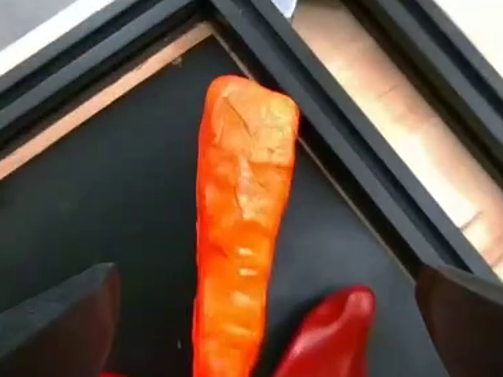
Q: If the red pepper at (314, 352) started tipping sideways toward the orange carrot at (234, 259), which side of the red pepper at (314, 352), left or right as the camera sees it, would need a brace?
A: left
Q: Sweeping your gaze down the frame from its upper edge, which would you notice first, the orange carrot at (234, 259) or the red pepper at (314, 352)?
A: the orange carrot
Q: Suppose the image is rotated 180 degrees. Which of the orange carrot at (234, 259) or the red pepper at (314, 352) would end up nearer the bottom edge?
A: the orange carrot
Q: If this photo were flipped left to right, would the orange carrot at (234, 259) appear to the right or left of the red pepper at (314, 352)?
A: right
